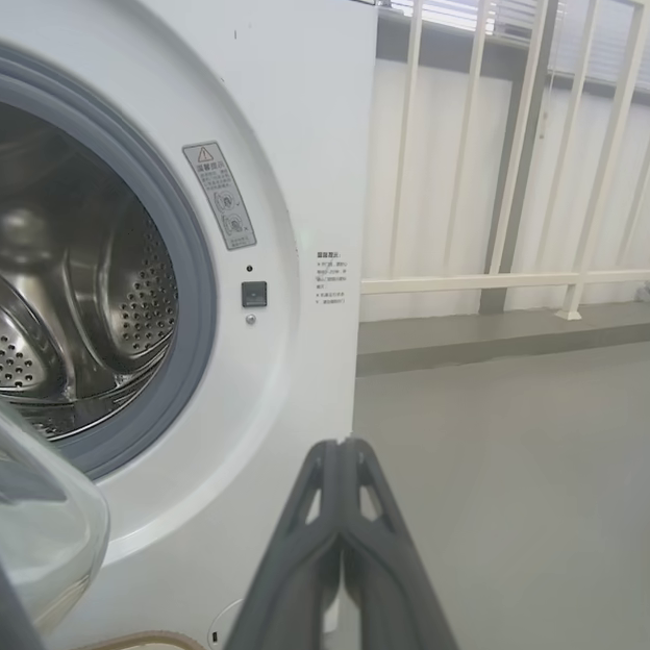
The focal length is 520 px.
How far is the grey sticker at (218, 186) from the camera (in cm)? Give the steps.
Real size: about 8.2 cm
Endpoints: (199, 144), (246, 247)
Size in pixels = sqrt((246 - 199)^2 + (247 - 144)^2) = 113 px
Distance = focal length * real size / size in pixels = 520 * 8.2 / 113 = 37.7 cm
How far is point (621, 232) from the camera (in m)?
1.62
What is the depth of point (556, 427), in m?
1.20
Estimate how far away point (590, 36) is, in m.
1.28
